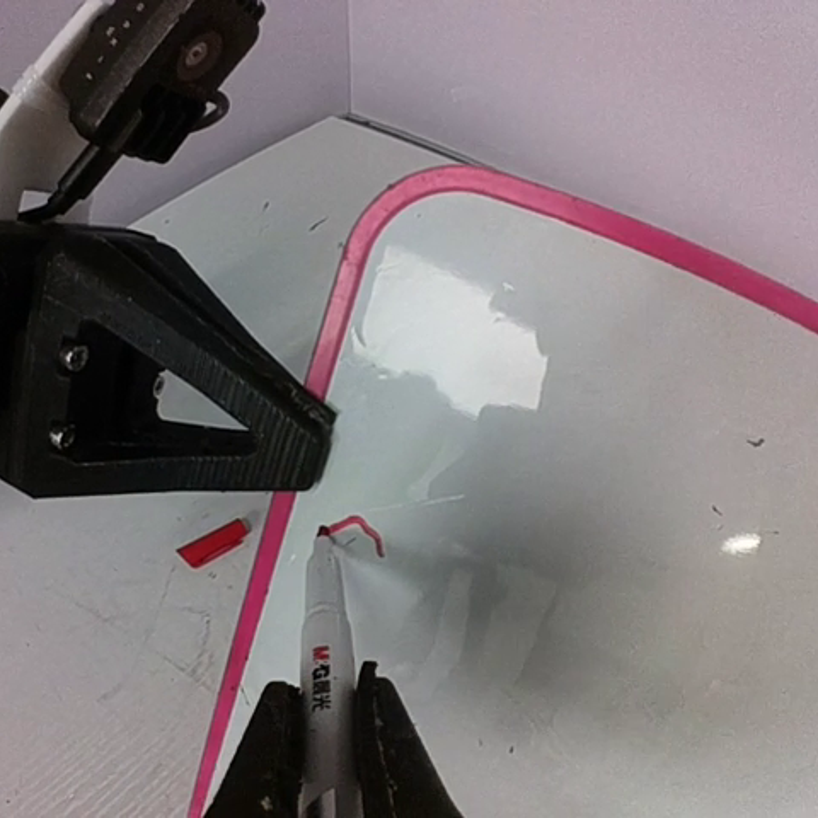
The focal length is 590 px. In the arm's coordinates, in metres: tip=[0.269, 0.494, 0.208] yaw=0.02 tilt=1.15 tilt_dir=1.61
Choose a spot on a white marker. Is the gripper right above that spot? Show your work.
White marker: pixel (324, 655)
Where the gripper would land: (351, 772)
Gap right in the picture ≈ -0.002 m
Gap up in the picture ≈ 0.009 m
Picture right, in the arm's axes = (cos(yaw), sin(yaw)) = (cos(0.02), sin(0.02)) = (1.000, 0.020)
Picture up, in the arm's axes = (-sin(yaw), cos(yaw)) = (-0.020, 1.000)
Move = gap right * picture right + gap up * picture up = -0.002 * (1.000, 0.020) + 0.009 * (-0.020, 1.000) = (-0.002, 0.009) m
Goal = tip + move = (0.269, 0.494) + (-0.002, 0.009) = (0.267, 0.503) m
Length of the move = sqrt((-0.002)^2 + 0.009^2) = 0.009 m
Lined up (within 0.02 m)? 0.009 < 0.02, so yes
